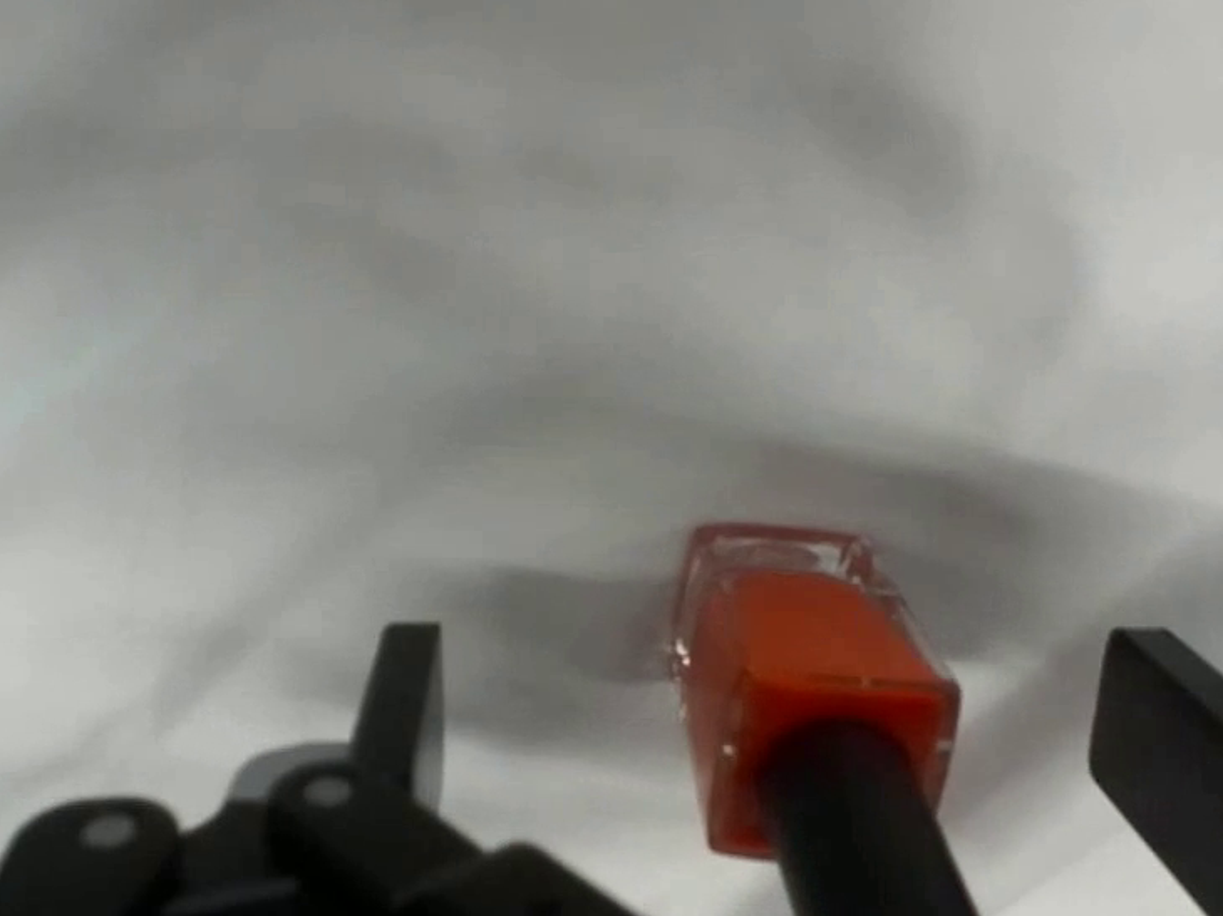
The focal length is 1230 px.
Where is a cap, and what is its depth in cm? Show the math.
Position in the image: (866, 829)
Opposite edges: (784, 881), (934, 814)
Span in pixels = √((934 − 784)² + (881 − 814)²) = 164 px
Physical span ≈ 1.8 cm
Distance from the camera = focal length × physical span / span in pixels = 1230 × 1.8 / 164 = 13.5 cm
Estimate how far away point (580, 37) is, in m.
0.15
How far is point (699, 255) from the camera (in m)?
0.16
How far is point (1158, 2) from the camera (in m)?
0.15
